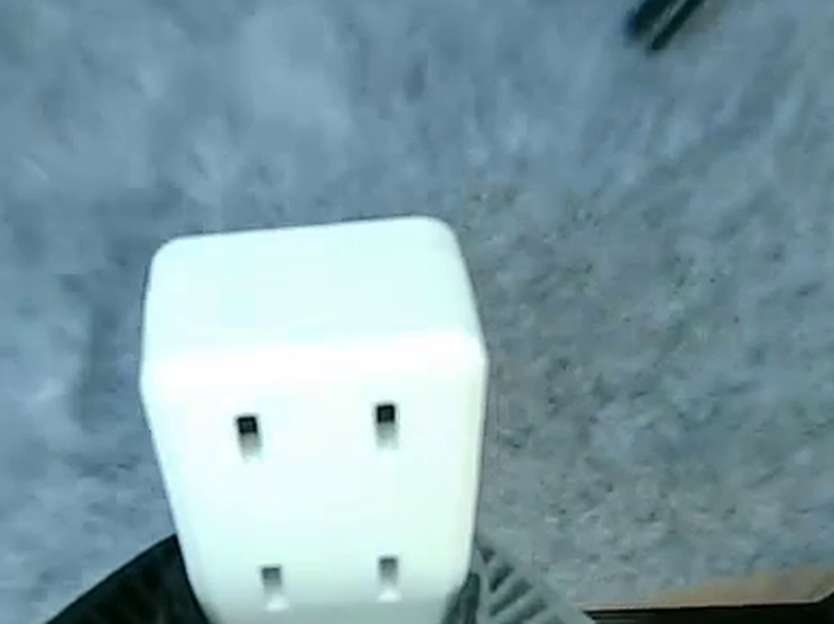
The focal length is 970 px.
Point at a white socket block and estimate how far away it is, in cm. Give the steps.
Pixel: (316, 355)
Edge pixels: (159, 454), (482, 427)
Apparent size = √((482 − 159)² + (454 − 427)²) = 324 px
Physical size ≈ 3.2 cm
Distance = focal length × physical size / apparent size = 970 × 3.2 / 324 = 9.6 cm
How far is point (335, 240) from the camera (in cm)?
9.6
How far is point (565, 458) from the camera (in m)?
0.149
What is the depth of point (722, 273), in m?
0.133
